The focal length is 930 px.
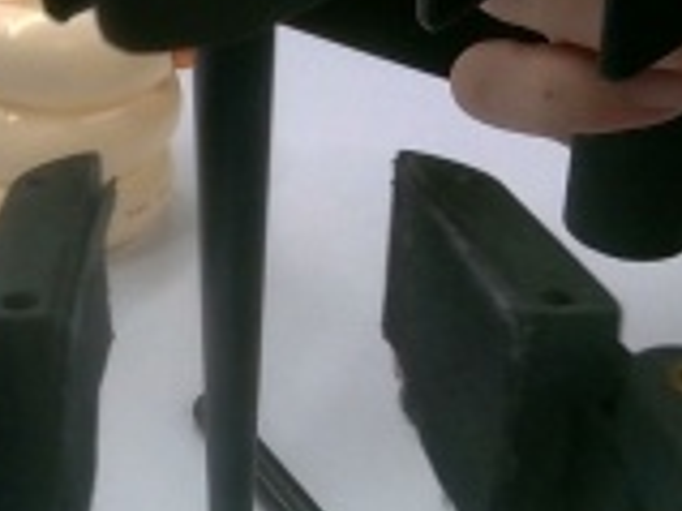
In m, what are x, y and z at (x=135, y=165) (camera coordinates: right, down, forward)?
(-0.075, -0.033, 0.332)

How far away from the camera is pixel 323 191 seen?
0.424m

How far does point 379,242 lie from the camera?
398 mm

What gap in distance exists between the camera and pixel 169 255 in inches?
14.20

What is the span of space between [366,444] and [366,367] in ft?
0.119

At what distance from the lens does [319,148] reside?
45.6 centimetres

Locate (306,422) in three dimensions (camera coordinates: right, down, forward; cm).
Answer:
(-1.2, 5.3, 30.5)

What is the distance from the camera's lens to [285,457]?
29.1cm

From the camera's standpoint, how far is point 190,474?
0.909ft

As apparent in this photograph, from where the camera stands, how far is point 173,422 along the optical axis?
0.957ft

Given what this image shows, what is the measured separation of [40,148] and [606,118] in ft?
0.667

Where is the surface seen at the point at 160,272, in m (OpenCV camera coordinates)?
(-0.069, 0.007, 0.351)

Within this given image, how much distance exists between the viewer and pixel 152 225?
14.81 inches

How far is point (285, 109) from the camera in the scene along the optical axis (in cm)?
48.4
